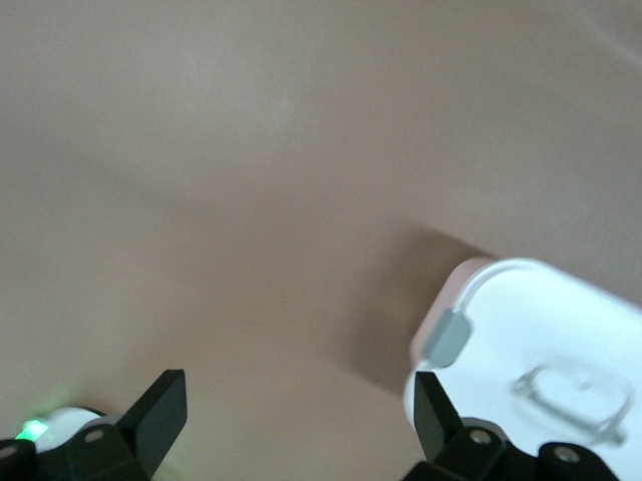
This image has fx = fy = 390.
tool tip to the box @ 546,332:
14.2 inches
